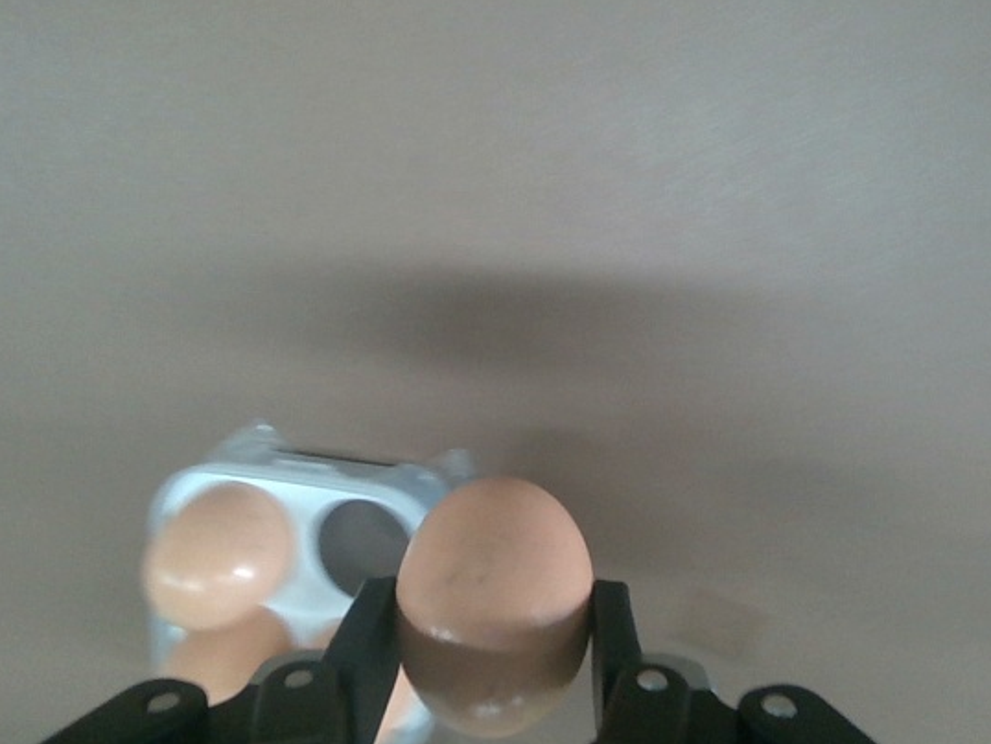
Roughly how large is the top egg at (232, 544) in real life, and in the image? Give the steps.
Physical size ≈ 5.0 cm
Endpoints: (161, 616), (276, 501)
Size in the image = √((276 − 161)² + (616 − 501)²) = 163 px
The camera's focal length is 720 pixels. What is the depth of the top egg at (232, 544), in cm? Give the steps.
Depth = focal length × physical size ÷ size in the image = 720 × 5.0 ÷ 163 = 22.1 cm
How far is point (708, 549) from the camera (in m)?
0.26
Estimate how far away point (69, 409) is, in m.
0.28
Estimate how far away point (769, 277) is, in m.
0.24
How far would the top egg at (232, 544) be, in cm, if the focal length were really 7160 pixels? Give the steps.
Depth = focal length × physical size ÷ size in the image = 7160 × 5.0 ÷ 163 = 219.6 cm
